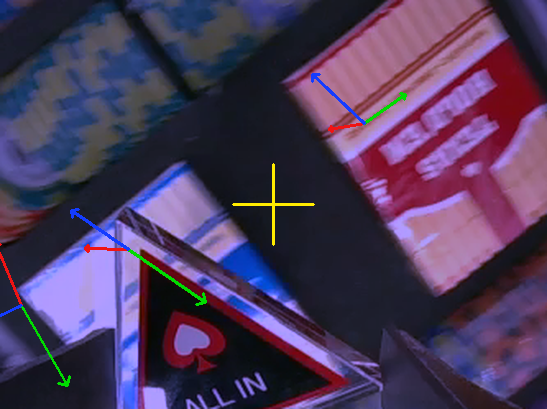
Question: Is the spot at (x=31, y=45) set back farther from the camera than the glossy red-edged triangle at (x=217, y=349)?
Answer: yes

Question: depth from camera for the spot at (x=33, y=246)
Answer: about 20.8 cm

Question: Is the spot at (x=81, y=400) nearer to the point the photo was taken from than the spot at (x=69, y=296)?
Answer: yes

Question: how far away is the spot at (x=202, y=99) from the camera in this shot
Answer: about 20.9 cm

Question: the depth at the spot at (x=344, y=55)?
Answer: about 20.8 cm

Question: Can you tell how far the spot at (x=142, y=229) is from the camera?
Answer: about 13.5 cm

